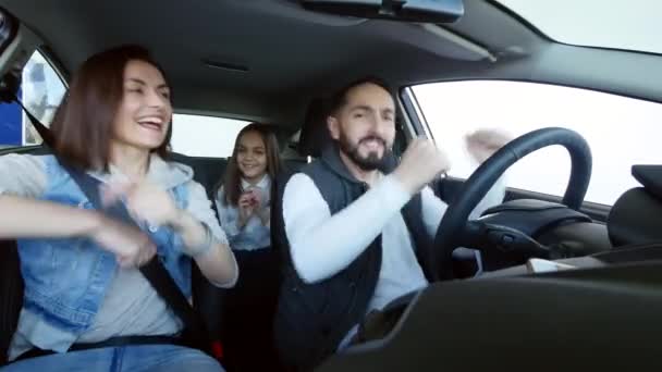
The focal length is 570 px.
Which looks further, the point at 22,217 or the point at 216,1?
the point at 216,1

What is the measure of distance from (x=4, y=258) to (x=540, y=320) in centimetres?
120

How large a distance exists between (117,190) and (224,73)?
1.32 metres

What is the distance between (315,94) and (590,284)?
2.29 metres

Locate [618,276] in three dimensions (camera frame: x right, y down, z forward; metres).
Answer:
(0.23, 0.07, 0.46)

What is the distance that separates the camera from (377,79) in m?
1.84

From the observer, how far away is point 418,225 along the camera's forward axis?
67.6 inches

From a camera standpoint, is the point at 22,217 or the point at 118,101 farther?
the point at 118,101

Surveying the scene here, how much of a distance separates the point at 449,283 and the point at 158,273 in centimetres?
95

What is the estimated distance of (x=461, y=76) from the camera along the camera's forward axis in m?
2.16

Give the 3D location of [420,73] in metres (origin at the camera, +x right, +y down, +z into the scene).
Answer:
(0.36, -0.45, 2.32)

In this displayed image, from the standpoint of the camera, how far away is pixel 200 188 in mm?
1530

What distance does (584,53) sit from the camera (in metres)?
1.49

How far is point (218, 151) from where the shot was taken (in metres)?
3.18

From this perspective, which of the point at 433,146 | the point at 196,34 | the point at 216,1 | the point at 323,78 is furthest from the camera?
the point at 323,78

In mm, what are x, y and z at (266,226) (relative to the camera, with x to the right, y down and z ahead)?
(-290, 183, 2570)

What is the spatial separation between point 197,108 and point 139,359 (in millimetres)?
1879

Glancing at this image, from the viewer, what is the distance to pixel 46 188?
50.7 inches

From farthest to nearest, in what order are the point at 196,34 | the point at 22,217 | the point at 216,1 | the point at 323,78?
the point at 323,78
the point at 196,34
the point at 216,1
the point at 22,217

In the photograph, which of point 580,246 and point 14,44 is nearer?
point 580,246

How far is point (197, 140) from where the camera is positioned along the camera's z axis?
3.07m

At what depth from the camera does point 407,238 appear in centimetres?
168

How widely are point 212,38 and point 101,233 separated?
1.23 m
